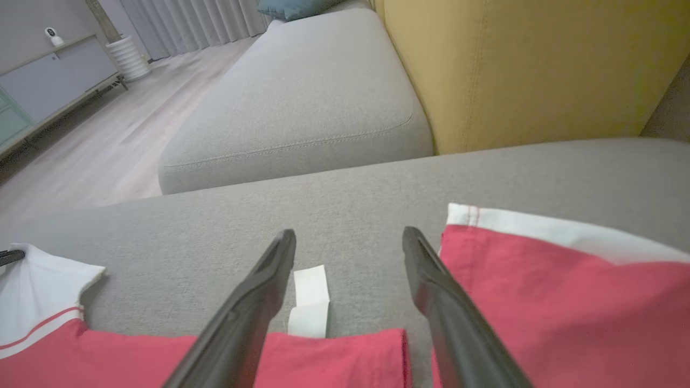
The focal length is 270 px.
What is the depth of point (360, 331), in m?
0.18
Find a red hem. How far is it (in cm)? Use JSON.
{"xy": [323, 355], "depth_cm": 16.7}
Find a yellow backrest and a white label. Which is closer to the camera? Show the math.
Yellow backrest: pixel (539, 64), depth ≈ 31.3 cm
White label: pixel (309, 302), depth ≈ 19.7 cm
Depths: 19.7 < 31.3
Answer: white label
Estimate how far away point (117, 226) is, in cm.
33.6
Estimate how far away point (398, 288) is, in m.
0.19
